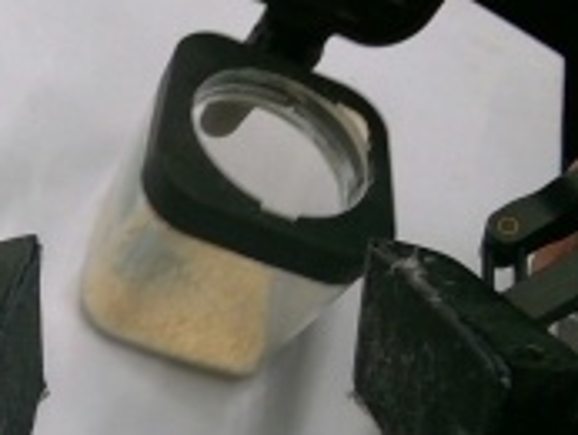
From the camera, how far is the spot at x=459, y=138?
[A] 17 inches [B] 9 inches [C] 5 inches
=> A
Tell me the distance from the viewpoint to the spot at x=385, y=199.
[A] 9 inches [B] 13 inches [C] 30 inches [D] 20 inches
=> A
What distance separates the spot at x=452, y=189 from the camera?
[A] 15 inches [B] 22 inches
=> A
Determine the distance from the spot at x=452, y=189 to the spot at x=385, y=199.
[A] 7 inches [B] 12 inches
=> A
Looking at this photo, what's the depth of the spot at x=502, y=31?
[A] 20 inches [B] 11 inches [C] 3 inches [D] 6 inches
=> A
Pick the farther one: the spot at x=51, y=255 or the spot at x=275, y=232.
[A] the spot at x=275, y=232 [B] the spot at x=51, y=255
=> B
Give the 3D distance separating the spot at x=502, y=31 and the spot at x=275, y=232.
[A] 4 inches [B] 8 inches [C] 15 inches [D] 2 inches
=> C
